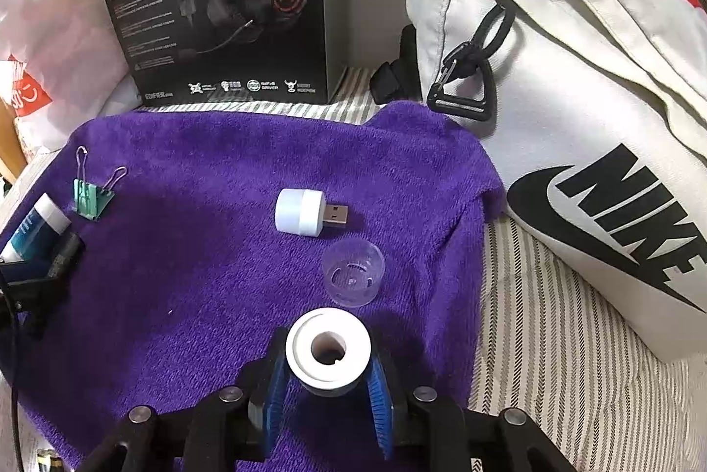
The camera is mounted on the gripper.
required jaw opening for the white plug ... 2.2 cm.
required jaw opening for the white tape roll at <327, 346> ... 2.9 cm.
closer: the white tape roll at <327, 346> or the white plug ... The white tape roll.
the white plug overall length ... 3.5 cm.
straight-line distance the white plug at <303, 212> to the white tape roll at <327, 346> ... 6.4 cm.
